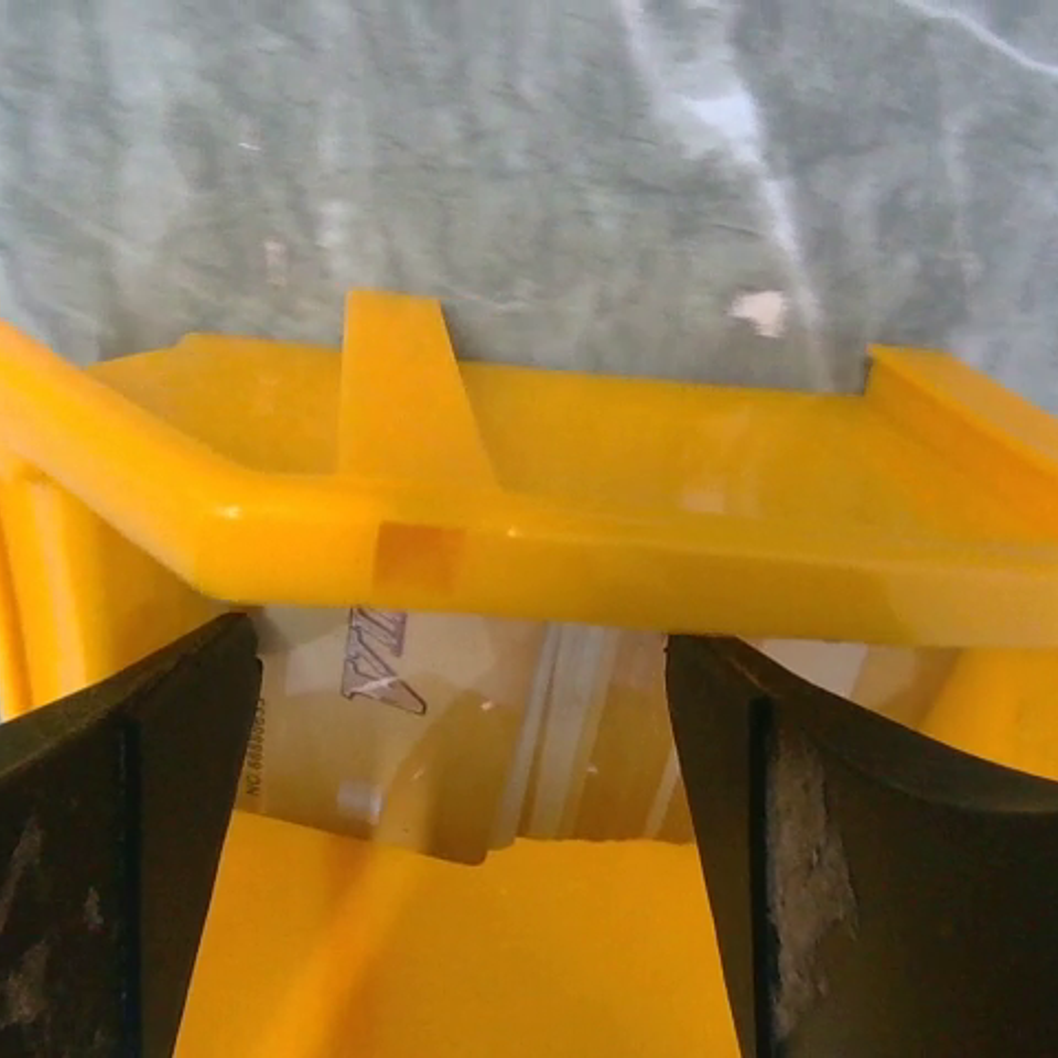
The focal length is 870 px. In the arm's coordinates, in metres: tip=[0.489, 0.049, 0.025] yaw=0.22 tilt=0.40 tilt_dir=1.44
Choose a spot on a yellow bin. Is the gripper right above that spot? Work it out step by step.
Yellow bin: at (150, 490)
Going straight down, the gripper lands at: (463, 568)
Gap right in the picture ~ -0.033 m
Gap up in the picture ~ 0.054 m
Picture right, in the arm's axes = (cos(yaw), sin(yaw)) = (cos(0.22), sin(0.22)) = (0.976, 0.218)
Picture up, in the arm's axes = (-sin(yaw), cos(yaw)) = (-0.218, 0.976)
Move = gap right * picture right + gap up * picture up = -0.033 * (0.976, 0.218) + 0.054 * (-0.218, 0.976) = (-0.044, 0.046) m
New position = tip + move = (0.489, 0.049) + (-0.044, 0.046) = (0.445, 0.095) m
Length of the move = sqrt((-0.044)**2 + 0.046**2) = 0.064 m
Lined up (within 0.02 m)? 0.064 >= 0.02, so no
